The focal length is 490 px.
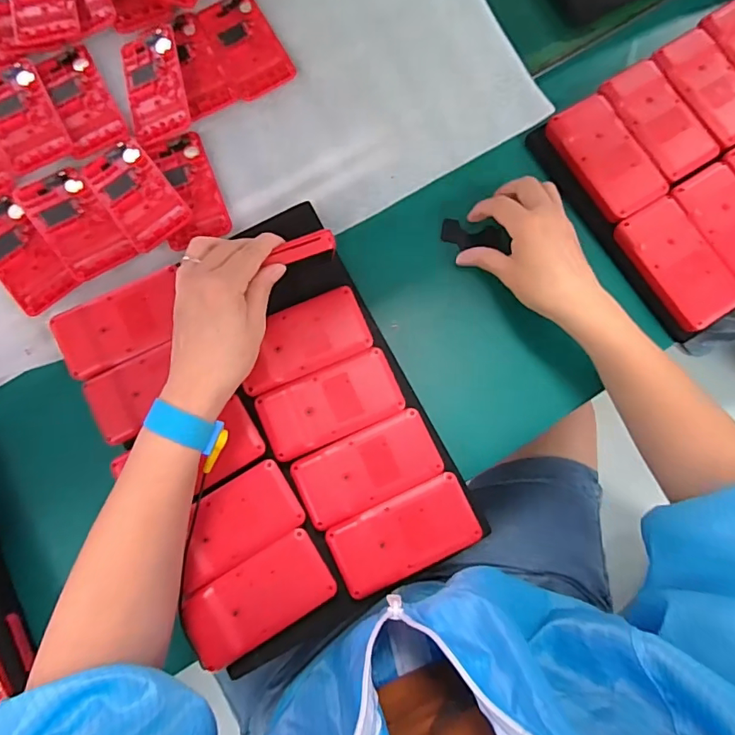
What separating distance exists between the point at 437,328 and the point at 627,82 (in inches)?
12.08

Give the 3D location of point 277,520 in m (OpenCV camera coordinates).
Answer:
(-0.075, 0.127, 0.403)

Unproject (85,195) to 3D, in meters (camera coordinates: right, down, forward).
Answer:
(-0.267, -0.162, 0.462)

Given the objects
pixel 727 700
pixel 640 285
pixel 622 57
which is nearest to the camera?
pixel 727 700

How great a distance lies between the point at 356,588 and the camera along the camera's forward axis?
0.395 m

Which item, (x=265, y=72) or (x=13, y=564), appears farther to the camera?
(x=265, y=72)

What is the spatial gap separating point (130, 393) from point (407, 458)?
242 millimetres

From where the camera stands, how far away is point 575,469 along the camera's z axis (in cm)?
63.7

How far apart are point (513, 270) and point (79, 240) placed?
0.394 m

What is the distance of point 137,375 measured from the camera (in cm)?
41.6

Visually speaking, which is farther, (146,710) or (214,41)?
(214,41)

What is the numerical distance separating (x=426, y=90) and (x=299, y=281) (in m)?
0.229

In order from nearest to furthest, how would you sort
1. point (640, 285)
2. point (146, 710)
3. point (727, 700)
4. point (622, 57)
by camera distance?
point (727, 700) < point (146, 710) < point (640, 285) < point (622, 57)

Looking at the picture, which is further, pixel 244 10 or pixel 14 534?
pixel 244 10

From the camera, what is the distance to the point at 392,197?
0.466 metres

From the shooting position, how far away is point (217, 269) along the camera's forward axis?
356 mm

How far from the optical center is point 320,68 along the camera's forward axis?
0.491 metres

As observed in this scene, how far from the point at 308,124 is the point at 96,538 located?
1.338 ft

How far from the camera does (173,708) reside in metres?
0.293

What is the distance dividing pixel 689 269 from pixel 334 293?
0.325 m

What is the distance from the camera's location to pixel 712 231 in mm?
459

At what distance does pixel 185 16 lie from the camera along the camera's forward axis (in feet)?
1.662

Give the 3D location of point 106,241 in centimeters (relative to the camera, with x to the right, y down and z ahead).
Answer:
(-24.1, -11.6, 45.0)
